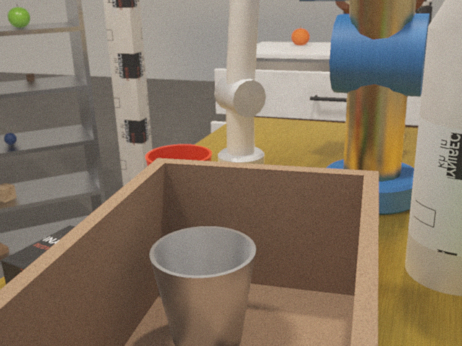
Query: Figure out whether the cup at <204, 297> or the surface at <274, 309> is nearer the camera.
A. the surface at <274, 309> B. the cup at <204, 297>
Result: B
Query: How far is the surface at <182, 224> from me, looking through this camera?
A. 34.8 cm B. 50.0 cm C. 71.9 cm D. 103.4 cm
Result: B
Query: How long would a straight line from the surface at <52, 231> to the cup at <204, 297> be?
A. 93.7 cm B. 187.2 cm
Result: B
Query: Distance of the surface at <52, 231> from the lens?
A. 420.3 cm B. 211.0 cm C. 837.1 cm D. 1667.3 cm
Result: B
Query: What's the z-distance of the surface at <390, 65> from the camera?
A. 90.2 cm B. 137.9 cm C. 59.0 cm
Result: C
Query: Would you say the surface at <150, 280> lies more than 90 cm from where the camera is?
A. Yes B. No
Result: B
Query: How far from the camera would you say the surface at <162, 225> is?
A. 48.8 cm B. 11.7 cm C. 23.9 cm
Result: A
